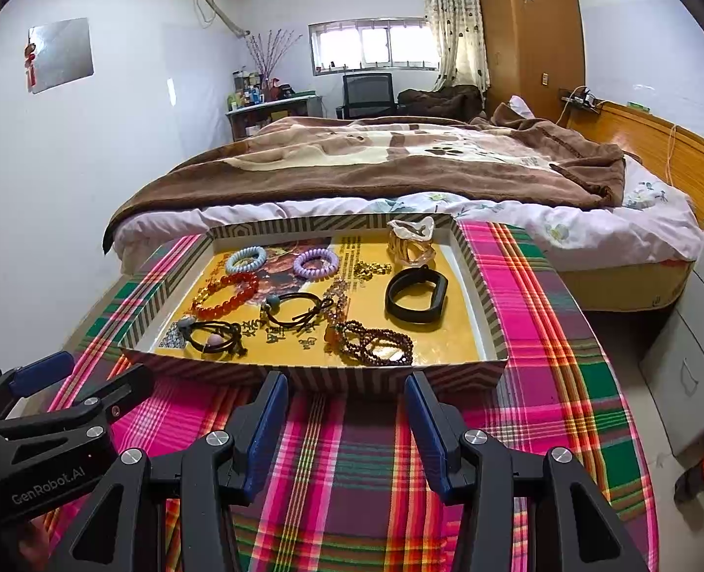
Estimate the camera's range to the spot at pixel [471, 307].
26.9 centimetres
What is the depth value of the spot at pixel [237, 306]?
29.2 centimetres
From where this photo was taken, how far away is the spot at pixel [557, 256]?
54.3 centimetres
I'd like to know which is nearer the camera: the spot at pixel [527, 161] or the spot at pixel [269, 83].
The spot at pixel [527, 161]
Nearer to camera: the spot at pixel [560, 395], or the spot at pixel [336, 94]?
The spot at pixel [560, 395]
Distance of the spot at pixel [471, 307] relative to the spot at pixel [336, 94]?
273.9 centimetres
